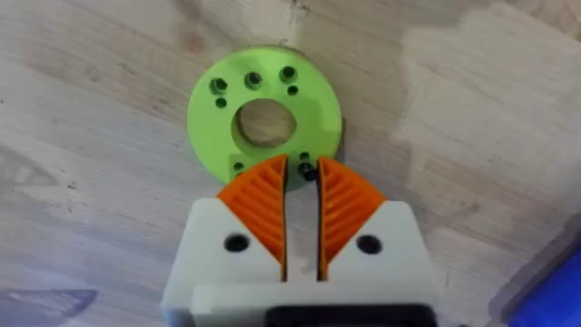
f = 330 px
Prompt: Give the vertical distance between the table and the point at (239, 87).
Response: It's 20mm up.

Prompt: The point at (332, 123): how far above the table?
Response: It's 19mm up.

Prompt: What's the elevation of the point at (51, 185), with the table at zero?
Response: Its height is 0mm.

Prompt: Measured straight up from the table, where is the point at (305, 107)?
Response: It's 20mm up.

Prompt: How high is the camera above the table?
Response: It's 201mm up.

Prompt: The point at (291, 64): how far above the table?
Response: It's 19mm up.

